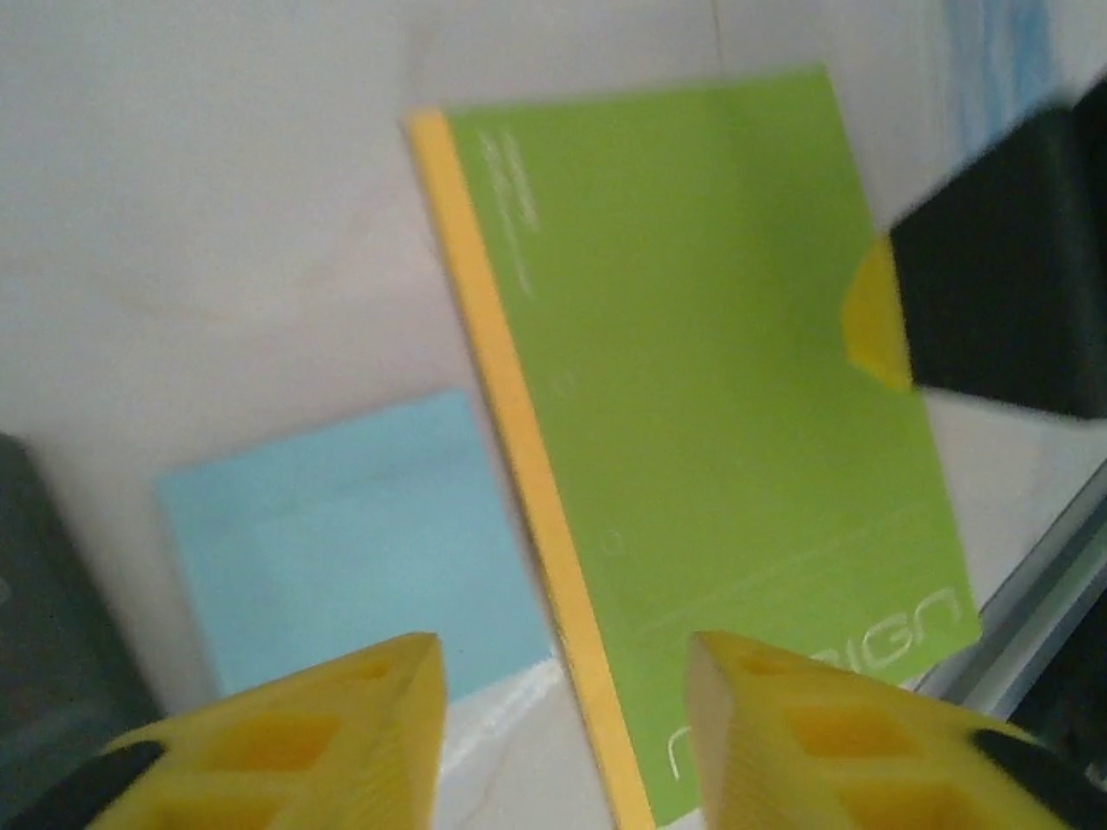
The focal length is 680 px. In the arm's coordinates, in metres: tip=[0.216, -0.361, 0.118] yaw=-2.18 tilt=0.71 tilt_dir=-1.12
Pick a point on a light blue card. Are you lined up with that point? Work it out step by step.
Light blue card: pixel (343, 536)
Going straight down, the gripper lands at: (434, 600)
Error right in the picture ≈ -0.024 m
Error up in the picture ≈ 0.016 m
Picture right, in the arm's axes = (cos(yaw), sin(yaw)) = (cos(-2.18), sin(-2.18)) = (-0.572, -0.820)
Picture up, in the arm's axes = (-sin(yaw), cos(yaw)) = (0.820, -0.572)
Move = error right * picture right + error up * picture up = -0.024 * (-0.572, -0.820) + 0.016 * (0.820, -0.572) = (0.027, 0.011) m
Target = tip + move = (0.216, -0.361) + (0.027, 0.011) = (0.243, -0.350) m
Distance to move = sqrt(0.027^2 + 0.011^2) = 0.029 m
Lined up (within 0.02 m)? 0.029 >= 0.02, so no
